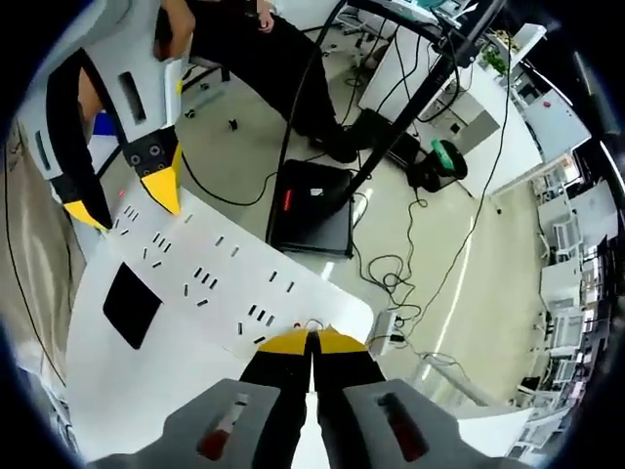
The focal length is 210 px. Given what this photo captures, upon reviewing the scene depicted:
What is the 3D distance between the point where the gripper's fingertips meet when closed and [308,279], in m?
0.031

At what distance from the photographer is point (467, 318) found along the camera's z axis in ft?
3.374

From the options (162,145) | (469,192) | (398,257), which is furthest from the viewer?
(469,192)

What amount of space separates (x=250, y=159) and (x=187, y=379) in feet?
3.534

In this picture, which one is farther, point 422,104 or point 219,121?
point 219,121

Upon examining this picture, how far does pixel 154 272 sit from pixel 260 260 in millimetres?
76

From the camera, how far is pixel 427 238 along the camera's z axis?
109.2 cm

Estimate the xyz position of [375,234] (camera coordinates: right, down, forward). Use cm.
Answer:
(32.7, -1.3, 102.6)

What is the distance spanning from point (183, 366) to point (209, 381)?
2.2 cm

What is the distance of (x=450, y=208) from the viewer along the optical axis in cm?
120.7

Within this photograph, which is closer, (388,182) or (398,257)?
(398,257)

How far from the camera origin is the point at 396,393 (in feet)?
0.152

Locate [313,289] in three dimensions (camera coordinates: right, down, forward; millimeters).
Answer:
(1, 34, 130)

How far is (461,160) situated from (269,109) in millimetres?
1262

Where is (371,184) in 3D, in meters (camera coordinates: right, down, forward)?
(0.340, -0.304, 1.113)

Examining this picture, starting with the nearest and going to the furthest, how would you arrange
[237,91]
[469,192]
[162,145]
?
1. [162,145]
2. [237,91]
3. [469,192]

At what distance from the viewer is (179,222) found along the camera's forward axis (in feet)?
0.397

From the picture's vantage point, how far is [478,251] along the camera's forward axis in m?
1.177

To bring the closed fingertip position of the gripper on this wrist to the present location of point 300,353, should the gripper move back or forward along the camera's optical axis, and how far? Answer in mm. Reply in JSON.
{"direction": "back", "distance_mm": 47}

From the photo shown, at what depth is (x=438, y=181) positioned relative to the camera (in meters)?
1.085

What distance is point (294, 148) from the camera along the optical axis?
1.065m

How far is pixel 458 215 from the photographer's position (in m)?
1.212

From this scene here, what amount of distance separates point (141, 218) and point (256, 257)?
0.096m

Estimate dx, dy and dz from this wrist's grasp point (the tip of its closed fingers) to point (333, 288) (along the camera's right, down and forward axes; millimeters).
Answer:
(3, -21, 5)

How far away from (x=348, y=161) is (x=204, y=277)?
1.086 metres

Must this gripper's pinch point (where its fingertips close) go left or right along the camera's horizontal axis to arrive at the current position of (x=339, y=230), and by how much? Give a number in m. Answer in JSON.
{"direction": "right", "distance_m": 0.114}

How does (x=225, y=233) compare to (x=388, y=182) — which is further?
(x=388, y=182)
